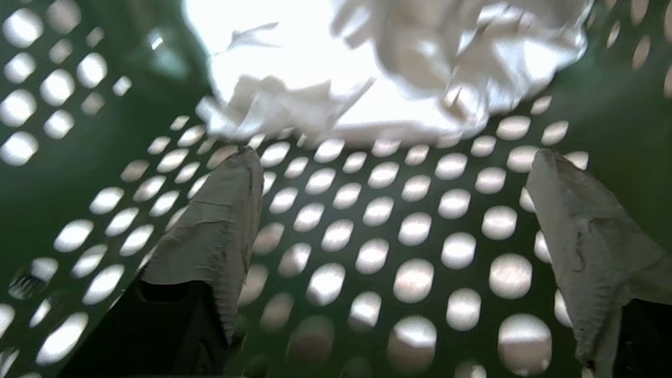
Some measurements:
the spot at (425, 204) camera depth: 22.6 cm
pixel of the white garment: (399, 37)
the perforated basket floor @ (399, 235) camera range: 21.6 cm
